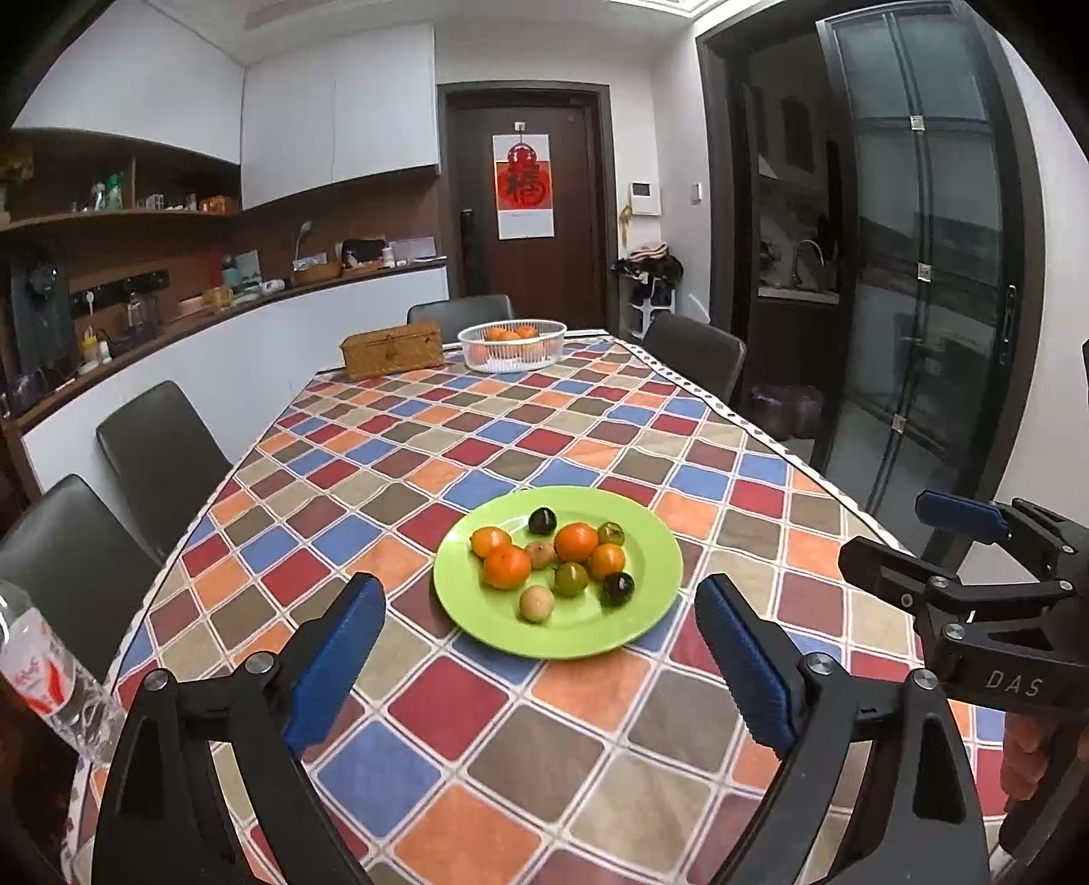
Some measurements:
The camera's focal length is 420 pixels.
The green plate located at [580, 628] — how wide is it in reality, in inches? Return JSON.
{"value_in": 8.4}
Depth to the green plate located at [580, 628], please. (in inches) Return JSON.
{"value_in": 11.8}
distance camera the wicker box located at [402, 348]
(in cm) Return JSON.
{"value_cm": 95.2}
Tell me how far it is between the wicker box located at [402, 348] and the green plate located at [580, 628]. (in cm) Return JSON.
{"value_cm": 84.8}
